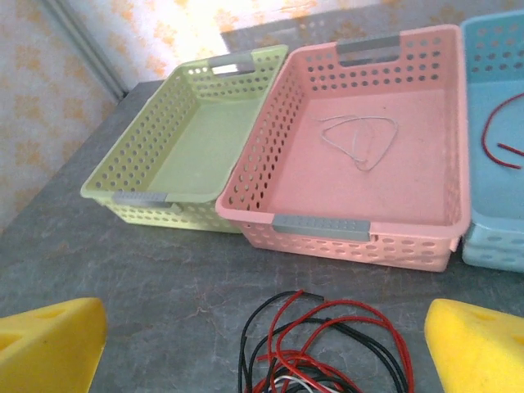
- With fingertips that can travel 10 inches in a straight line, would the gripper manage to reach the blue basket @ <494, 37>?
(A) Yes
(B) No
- (B)
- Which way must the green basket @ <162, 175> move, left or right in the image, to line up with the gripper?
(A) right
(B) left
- (A)
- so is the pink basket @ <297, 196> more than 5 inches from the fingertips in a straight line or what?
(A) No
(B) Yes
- (B)
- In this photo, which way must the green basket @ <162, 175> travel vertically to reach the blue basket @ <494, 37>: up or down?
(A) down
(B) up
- (B)
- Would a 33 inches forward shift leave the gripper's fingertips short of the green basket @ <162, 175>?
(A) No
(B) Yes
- (A)
